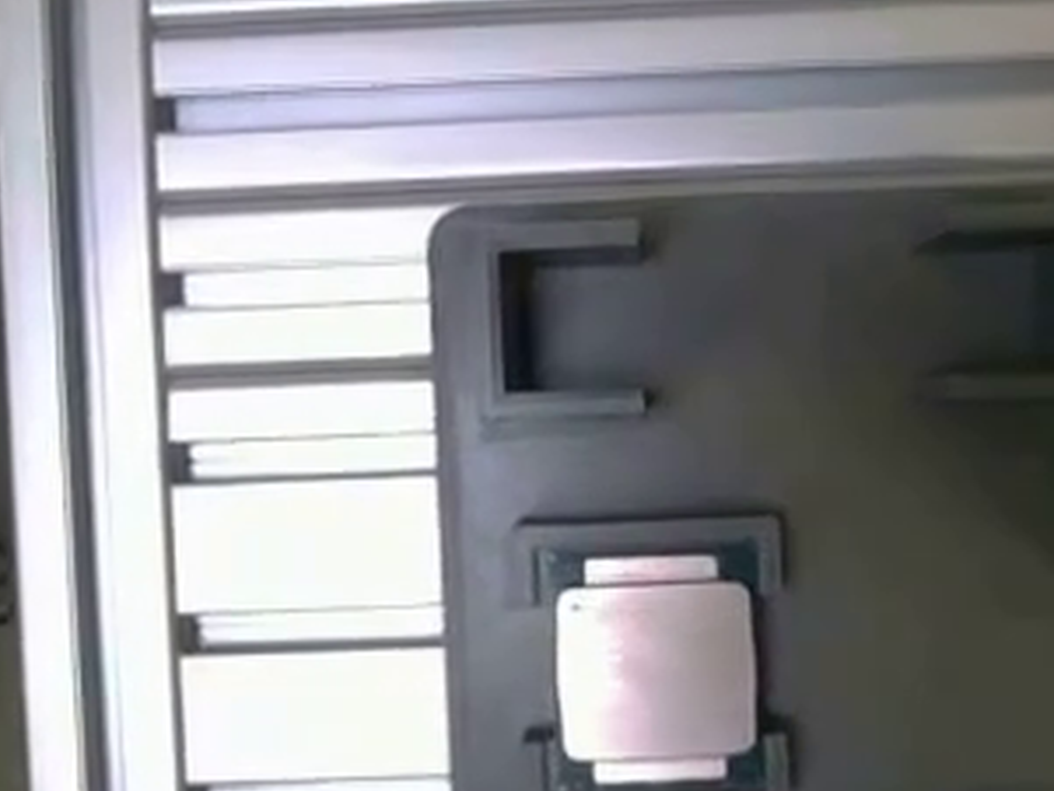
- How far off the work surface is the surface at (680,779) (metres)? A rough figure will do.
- The surface at (680,779) is 0.02 m above the work surface.
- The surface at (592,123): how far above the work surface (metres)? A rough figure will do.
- Measured up from the work surface, the surface at (592,123) is at 0.00 m.
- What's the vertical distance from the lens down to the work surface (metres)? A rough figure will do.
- The camera is 0.31 m above the work surface.
